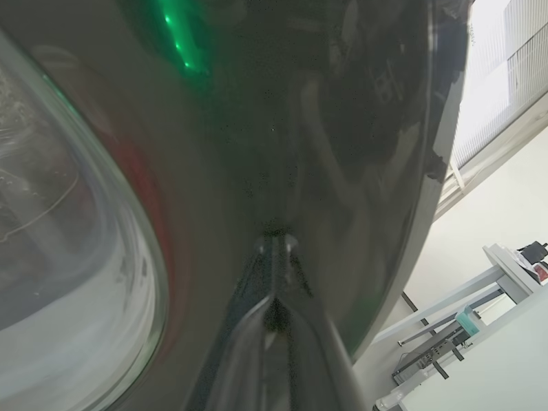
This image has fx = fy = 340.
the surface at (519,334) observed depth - 42.1 inches
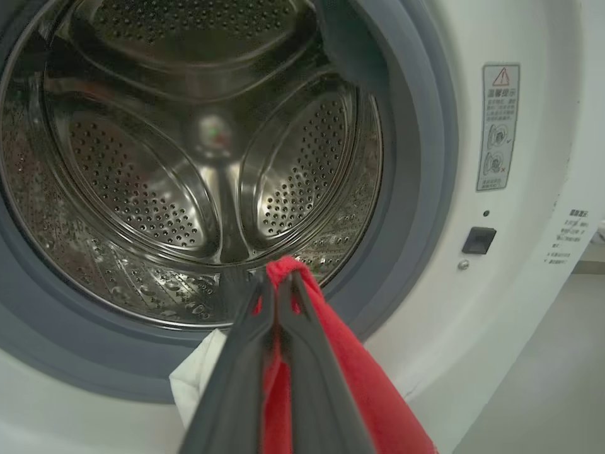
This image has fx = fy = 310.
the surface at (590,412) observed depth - 29.4 inches
